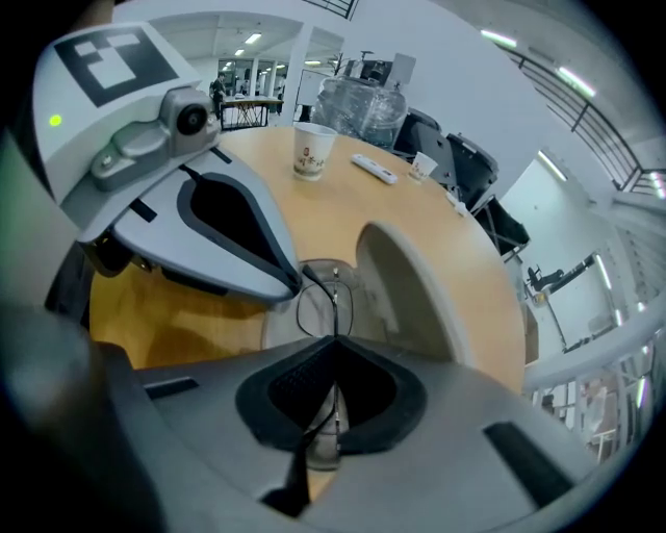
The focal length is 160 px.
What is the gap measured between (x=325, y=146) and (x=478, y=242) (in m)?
0.487

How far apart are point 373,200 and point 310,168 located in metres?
0.132

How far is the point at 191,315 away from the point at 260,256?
10.0cm

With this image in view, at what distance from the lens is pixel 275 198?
0.724 ft

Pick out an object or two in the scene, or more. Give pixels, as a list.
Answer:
- thin wire-framed glasses (324, 304)

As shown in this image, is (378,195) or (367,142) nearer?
(378,195)

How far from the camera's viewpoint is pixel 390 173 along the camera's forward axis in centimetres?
36.1

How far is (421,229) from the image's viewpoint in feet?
0.950

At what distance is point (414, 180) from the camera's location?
0.450 m

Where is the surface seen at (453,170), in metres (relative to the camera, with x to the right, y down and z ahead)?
(0.775, -0.591, 0.797)

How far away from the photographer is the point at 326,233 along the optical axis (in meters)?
0.206

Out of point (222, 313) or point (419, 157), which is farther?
point (419, 157)

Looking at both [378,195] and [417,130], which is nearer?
[378,195]

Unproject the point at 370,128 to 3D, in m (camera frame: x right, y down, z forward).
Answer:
(0.264, -0.960, 0.928)

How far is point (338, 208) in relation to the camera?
0.245 metres

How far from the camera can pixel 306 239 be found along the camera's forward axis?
0.629ft

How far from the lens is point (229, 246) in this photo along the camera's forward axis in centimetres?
7.1

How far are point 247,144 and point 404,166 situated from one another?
1.816 feet
